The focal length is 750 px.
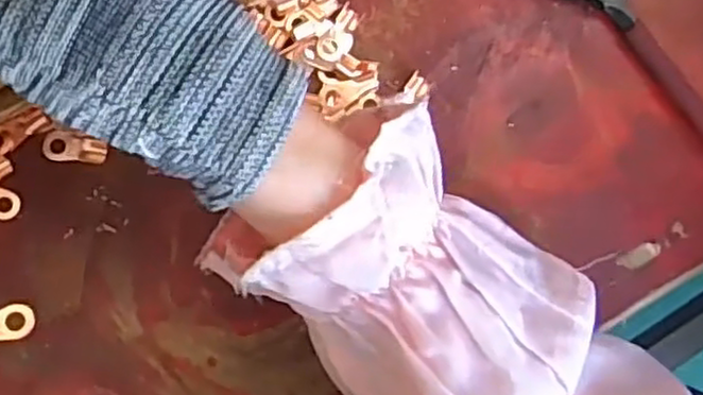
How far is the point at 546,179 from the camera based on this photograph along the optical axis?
1.054 ft

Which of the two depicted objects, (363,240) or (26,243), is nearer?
(363,240)

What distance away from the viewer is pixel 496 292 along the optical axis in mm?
224

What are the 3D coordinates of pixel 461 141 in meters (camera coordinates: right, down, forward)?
(0.047, -0.024, 0.319)

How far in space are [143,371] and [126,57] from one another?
169mm

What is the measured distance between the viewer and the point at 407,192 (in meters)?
0.211

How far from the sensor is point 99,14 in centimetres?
16.8

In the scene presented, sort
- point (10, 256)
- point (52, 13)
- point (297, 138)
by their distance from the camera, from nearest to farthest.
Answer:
1. point (52, 13)
2. point (297, 138)
3. point (10, 256)

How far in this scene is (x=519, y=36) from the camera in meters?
0.323

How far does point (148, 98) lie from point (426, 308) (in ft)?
0.317

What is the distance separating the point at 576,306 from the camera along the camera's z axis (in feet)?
0.787

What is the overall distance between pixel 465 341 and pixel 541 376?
0.027m

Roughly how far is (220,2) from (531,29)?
18.1cm

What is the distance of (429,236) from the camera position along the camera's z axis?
0.711 feet

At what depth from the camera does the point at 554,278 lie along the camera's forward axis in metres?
0.244

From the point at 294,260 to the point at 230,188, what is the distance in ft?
0.100

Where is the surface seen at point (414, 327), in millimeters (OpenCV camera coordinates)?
(18, 36, 215)

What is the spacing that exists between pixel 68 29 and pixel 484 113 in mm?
195

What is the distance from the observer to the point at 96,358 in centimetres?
30.1

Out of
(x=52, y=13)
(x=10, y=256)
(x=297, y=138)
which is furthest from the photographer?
(x=10, y=256)

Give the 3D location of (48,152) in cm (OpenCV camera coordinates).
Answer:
(-12.1, -1.8, 29.8)

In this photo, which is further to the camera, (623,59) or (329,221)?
(623,59)

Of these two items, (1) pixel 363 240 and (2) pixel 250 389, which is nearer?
(1) pixel 363 240
